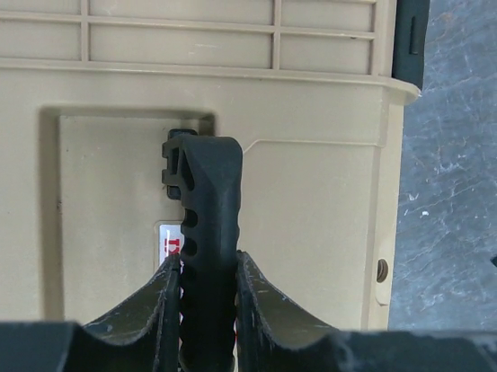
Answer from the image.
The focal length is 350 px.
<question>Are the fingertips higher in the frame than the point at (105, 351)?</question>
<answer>yes</answer>
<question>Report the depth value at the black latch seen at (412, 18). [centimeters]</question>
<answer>~18.0 cm</answer>
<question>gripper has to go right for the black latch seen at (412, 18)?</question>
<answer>yes</answer>
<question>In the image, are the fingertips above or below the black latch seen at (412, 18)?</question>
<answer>below</answer>
